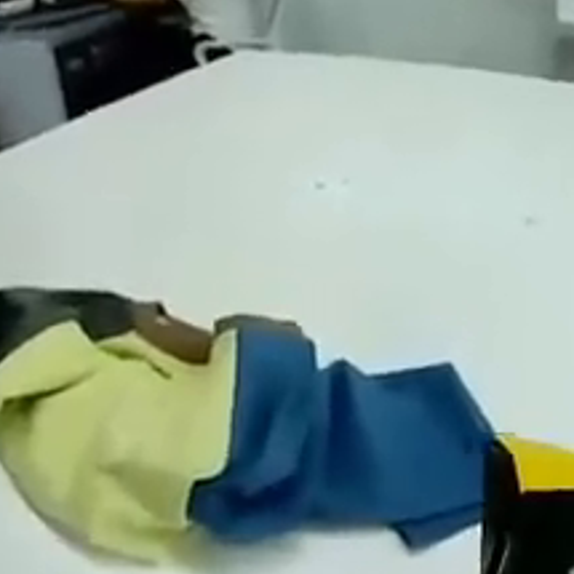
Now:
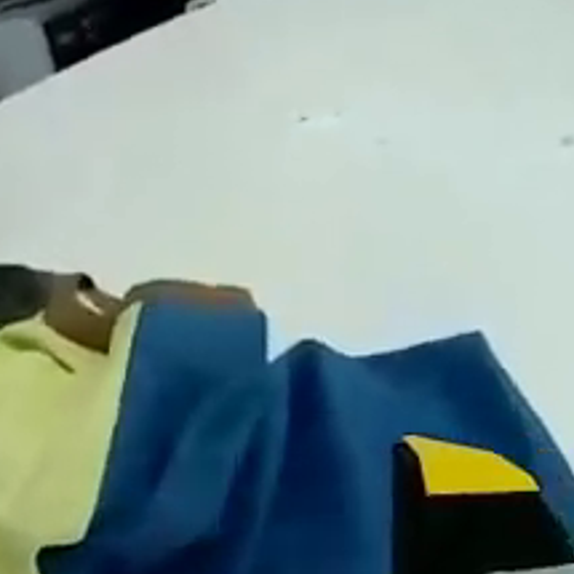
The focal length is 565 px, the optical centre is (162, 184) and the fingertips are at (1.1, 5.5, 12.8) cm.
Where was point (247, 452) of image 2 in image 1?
[310, 427]
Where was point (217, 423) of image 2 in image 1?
[296, 407]
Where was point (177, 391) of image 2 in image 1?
[270, 386]
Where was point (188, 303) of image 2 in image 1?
[265, 331]
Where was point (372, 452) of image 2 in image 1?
[385, 435]
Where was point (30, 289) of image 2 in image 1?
[119, 312]
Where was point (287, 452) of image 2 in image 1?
[331, 429]
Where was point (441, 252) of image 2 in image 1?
[427, 304]
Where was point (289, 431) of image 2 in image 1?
[332, 416]
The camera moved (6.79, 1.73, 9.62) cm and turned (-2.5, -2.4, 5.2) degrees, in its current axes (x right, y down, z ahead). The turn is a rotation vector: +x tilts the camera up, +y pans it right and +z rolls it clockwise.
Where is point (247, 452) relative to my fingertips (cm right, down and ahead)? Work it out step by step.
Same point in image 1: (310, 427)
Lens distortion: too large to triangulate
Depth by eye ~ 16.0 cm
Right of the camera ~ 2.6 cm
Down from the camera ~ 8.3 cm
From the fingertips = (right, down, depth) - fingertips = (2.6, 8.3, 16.0) - (1.1, 5.5, 12.8) = (1.5, 2.8, 3.2) cm
Between the fingers? no
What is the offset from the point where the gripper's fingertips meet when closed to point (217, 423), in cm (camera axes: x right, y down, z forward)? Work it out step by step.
Same point in image 1: (296, 407)
Lens distortion: too large to triangulate
Depth by eye ~ 16.3 cm
Right of the camera ~ 1.7 cm
Down from the camera ~ 7.4 cm
From the fingertips = (right, down, depth) - fingertips = (1.7, 7.4, 16.3) - (1.1, 5.5, 12.8) = (0.6, 1.9, 3.5) cm
Between the fingers? no
